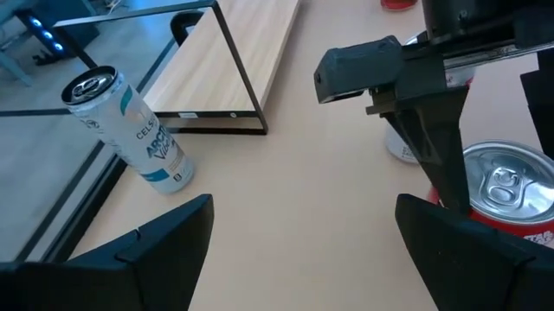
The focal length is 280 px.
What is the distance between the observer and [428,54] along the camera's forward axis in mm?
128

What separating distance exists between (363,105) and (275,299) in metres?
0.262

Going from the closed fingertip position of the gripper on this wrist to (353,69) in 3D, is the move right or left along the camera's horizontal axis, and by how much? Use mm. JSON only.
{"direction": "right", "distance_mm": 23}

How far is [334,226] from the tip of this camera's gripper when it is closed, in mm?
185

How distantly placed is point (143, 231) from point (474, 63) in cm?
17.2

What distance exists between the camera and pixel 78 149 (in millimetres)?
1834

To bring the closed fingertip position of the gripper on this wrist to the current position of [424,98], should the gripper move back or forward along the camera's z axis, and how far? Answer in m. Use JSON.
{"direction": "forward", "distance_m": 0.020}

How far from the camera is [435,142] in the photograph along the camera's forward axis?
14.0 cm

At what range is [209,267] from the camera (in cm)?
28.1

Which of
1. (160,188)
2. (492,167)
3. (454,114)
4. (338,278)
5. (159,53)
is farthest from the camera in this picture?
(159,53)

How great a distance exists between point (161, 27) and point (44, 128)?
1381 mm

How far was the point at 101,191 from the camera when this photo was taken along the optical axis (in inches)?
14.77

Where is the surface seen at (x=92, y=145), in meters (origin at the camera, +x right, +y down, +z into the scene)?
(-1.226, -0.085, 1.817)

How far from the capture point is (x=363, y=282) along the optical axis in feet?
0.796

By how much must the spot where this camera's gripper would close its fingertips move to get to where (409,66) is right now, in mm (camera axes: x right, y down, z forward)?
(50, -62, 19)

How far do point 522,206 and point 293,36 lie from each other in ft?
1.530

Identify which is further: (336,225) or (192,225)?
(336,225)

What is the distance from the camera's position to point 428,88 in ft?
0.420

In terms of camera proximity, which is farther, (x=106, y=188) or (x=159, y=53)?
(x=159, y=53)

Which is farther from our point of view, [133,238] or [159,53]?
[159,53]

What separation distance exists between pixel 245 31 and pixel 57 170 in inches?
73.33

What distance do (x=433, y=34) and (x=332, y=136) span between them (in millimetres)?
216

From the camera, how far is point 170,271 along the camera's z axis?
0.242 feet

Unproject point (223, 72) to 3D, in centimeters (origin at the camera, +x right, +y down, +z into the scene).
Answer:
(-8.4, -13.0, 42.0)

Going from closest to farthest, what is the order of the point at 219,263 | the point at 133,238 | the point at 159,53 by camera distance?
the point at 133,238 < the point at 219,263 < the point at 159,53

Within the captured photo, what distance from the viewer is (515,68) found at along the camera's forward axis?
0.356 metres

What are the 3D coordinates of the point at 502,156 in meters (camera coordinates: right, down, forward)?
(0.128, -0.001, 0.159)
